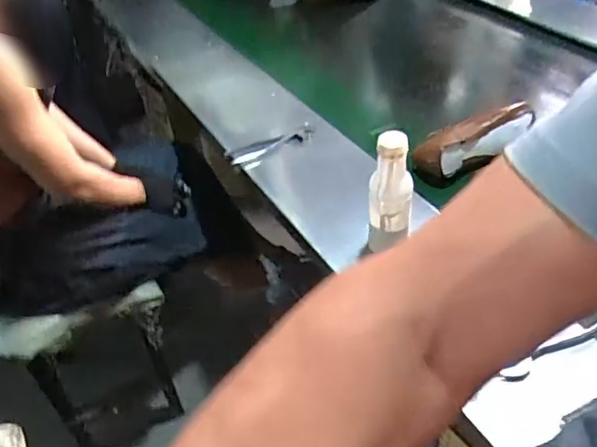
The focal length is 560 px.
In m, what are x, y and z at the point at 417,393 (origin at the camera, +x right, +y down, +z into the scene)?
(0.049, 0.070, 0.233)

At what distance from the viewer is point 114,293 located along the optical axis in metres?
1.16

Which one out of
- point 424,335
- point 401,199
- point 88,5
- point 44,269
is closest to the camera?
point 424,335

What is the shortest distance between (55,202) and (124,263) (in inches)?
8.57

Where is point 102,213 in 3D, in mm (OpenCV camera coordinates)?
(-383, -19, 1098)

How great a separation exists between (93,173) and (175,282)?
0.43 metres

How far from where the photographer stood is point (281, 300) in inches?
61.60

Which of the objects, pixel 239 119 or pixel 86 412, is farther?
pixel 239 119

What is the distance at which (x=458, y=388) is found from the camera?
9.37 inches

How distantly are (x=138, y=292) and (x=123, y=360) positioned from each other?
34.1 centimetres

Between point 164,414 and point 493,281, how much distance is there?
54.43 inches

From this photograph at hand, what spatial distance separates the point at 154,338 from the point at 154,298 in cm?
12.7

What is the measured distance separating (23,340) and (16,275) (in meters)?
0.12

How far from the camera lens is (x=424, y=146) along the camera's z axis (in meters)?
1.05

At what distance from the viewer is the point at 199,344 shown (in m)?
1.51

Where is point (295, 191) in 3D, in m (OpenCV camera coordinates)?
(-0.005, -0.061, 1.070)

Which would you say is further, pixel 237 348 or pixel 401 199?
pixel 237 348

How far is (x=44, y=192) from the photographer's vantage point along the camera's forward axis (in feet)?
3.20

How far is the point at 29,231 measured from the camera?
1028 mm

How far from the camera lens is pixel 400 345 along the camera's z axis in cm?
23.2

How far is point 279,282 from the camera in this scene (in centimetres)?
152.4

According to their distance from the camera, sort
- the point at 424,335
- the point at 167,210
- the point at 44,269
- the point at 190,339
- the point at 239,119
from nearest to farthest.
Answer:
1. the point at 424,335
2. the point at 44,269
3. the point at 167,210
4. the point at 190,339
5. the point at 239,119

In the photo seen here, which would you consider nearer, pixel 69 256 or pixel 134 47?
pixel 69 256
